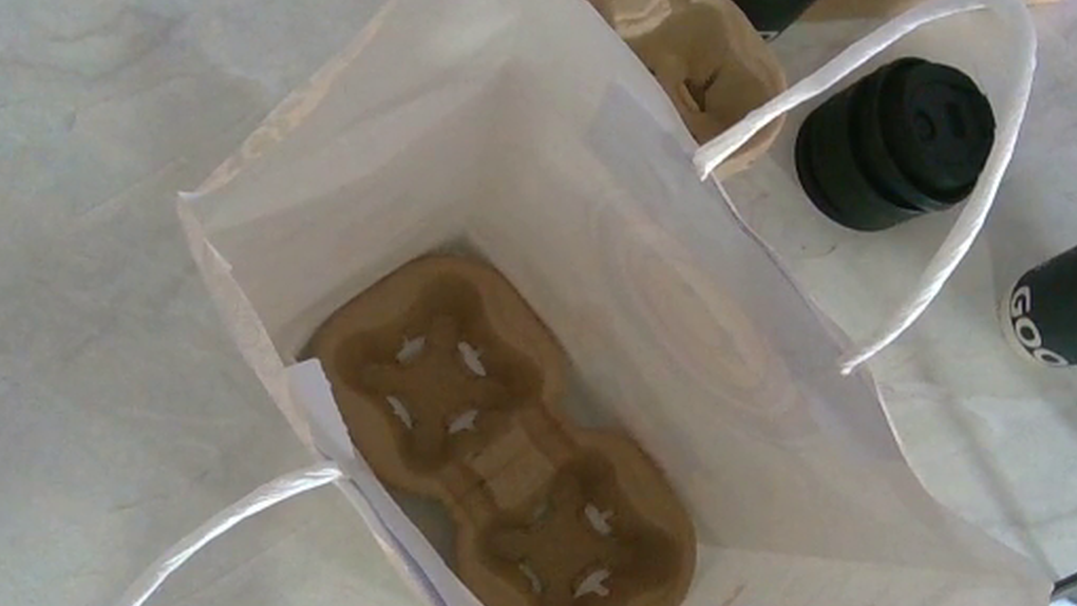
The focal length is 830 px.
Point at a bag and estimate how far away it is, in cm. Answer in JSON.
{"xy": [488, 123], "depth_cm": 28.7}
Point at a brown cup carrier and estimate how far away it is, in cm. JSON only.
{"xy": [577, 541], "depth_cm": 44.5}
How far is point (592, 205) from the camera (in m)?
0.29
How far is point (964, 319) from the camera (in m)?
0.52
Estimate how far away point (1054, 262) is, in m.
0.47
